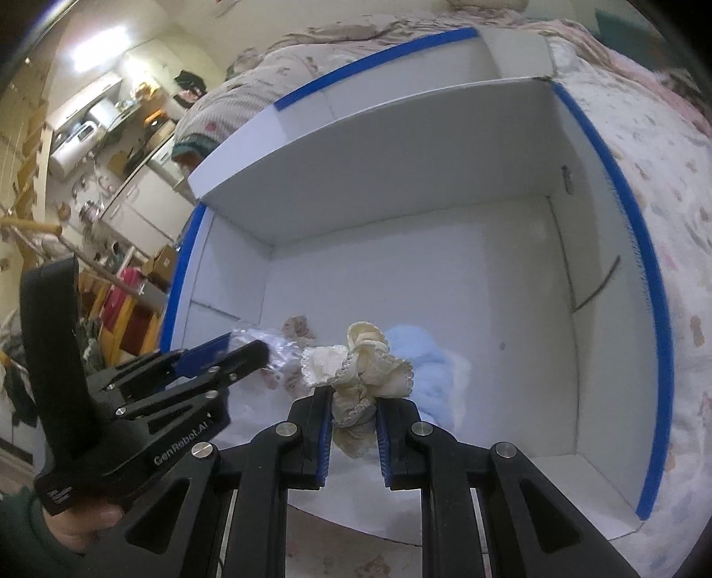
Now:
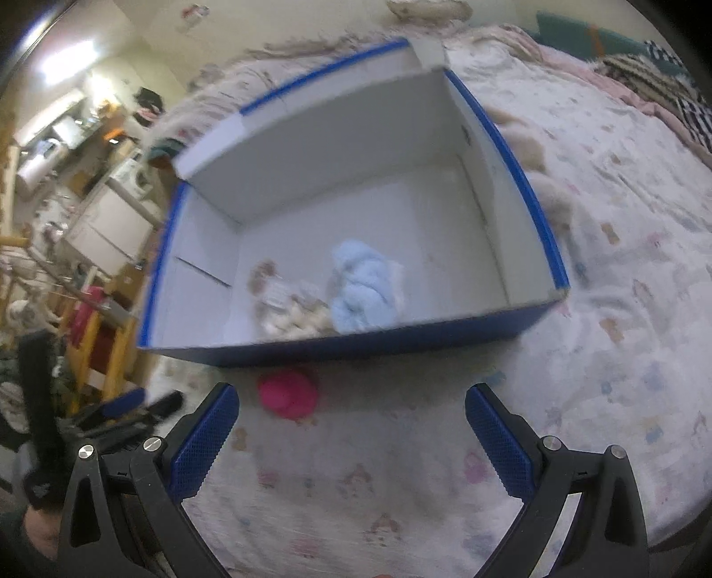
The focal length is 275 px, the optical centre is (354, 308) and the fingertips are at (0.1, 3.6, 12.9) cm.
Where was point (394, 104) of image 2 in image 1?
[476, 121]
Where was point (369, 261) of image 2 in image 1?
[428, 364]
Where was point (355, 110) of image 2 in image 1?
[422, 123]
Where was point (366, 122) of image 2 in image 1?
[435, 141]
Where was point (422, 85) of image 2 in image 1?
[516, 98]
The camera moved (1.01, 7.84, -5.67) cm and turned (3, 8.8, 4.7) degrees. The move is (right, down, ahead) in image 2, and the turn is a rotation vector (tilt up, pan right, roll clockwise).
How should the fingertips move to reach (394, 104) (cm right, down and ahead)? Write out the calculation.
In image 1: (476, 121)
Lens distortion: too large to triangulate
Depth by eye ≈ 21.5 cm
Right of the camera ≈ 4.0 cm
Down from the camera ≈ -20.4 cm
Offset = (right, down, depth) − fingertips = (4.0, -20.4, 21.5) − (0.1, 3.6, 12.9) = (3.9, -24.0, 8.6) cm
Would closing now pinch that exact spot? no
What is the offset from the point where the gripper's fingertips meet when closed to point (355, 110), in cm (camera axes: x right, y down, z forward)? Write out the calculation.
In image 1: (422, 123)
Lens distortion: too large to triangulate
Depth by eye ≈ 22.3 cm
Right of the camera ≈ 0.2 cm
Down from the camera ≈ -20.0 cm
Offset = (right, down, depth) − fingertips = (0.2, -20.0, 22.3) − (0.1, 3.6, 12.9) = (0.1, -23.6, 9.4) cm
Would closing now pinch that exact spot? no
